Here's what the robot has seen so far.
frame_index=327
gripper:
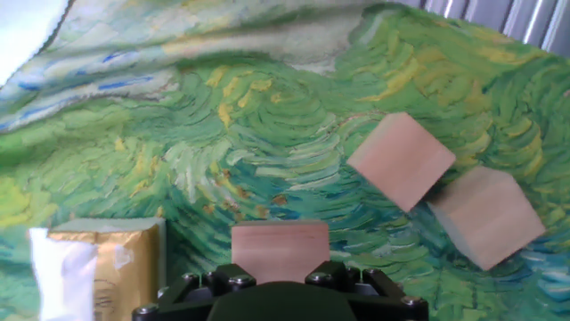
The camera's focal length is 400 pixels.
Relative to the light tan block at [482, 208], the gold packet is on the left in the image.
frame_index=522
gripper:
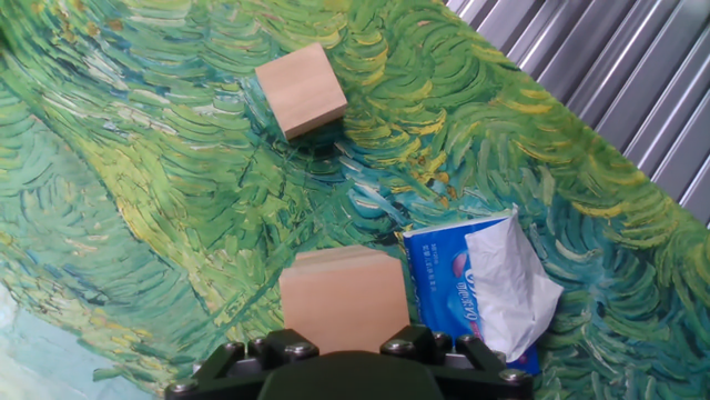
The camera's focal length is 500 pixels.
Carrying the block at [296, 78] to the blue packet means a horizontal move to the right in the frame.
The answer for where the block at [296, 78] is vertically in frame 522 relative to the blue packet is up.
